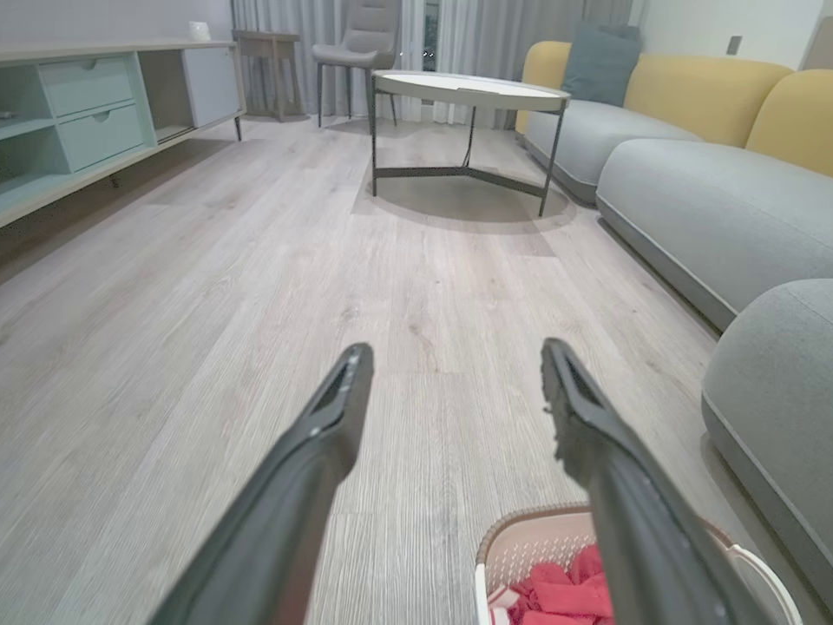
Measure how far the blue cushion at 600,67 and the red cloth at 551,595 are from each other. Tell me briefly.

313.5 cm

